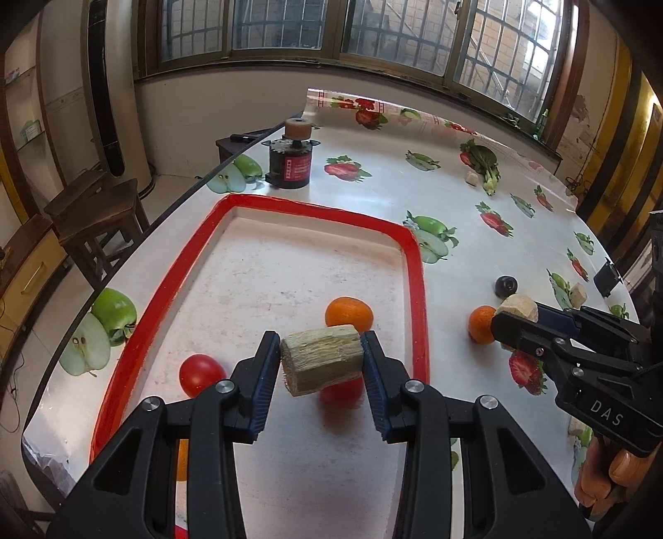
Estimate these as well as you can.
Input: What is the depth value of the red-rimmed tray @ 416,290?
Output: About 21.2 centimeters from the camera.
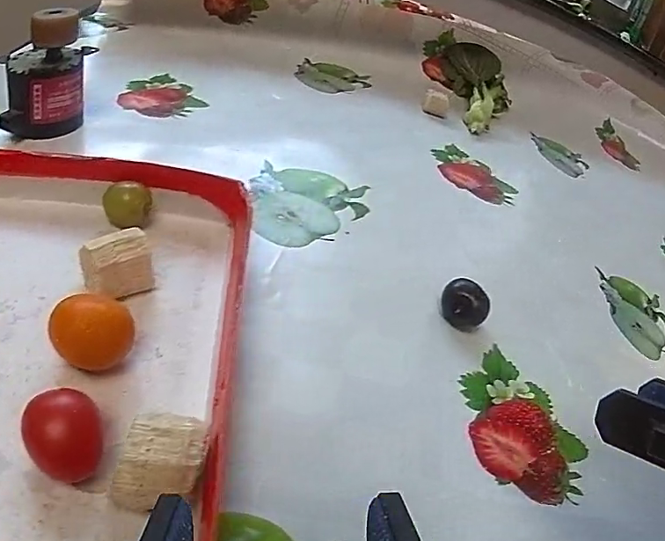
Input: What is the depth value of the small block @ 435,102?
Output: About 52.7 centimeters from the camera.
